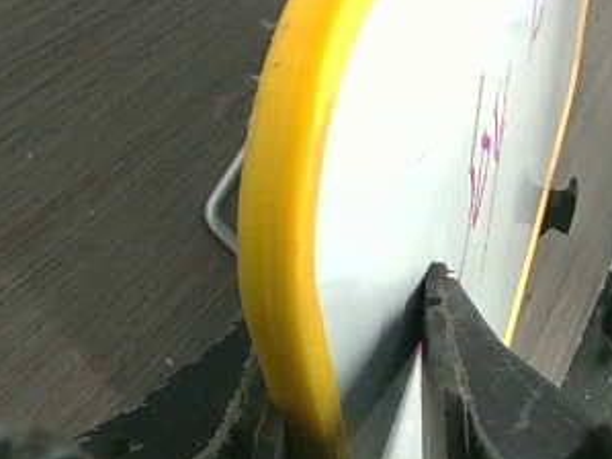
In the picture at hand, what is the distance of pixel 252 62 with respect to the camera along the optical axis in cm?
32.0

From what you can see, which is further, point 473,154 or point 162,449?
point 473,154

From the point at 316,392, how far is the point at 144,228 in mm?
184

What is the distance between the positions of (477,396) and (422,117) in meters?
0.049

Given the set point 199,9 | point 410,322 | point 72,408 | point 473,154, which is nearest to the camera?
point 410,322

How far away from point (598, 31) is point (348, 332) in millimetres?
540

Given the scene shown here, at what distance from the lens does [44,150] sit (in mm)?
252

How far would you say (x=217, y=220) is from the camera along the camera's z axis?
0.292 meters

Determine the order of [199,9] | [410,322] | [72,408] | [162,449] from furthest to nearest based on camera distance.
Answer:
[199,9] > [72,408] > [410,322] > [162,449]

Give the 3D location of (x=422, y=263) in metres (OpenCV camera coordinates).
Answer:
(0.021, 0.006, 0.141)

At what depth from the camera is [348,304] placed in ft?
0.336

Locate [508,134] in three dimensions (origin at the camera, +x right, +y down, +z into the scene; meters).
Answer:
(0.058, -0.027, 0.225)

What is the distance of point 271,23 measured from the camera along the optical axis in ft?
1.093

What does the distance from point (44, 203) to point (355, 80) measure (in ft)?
0.594

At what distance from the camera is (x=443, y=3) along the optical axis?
120mm

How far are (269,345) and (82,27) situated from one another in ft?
0.681

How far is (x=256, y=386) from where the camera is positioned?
10.0 centimetres

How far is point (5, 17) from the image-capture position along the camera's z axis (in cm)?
25.2

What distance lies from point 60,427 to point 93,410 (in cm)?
1.1

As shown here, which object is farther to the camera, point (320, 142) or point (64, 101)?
point (64, 101)

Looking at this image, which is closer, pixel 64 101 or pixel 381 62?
pixel 381 62

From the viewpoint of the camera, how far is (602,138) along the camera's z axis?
21.16 inches

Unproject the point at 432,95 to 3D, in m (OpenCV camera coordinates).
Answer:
(0.020, -0.021, 0.126)
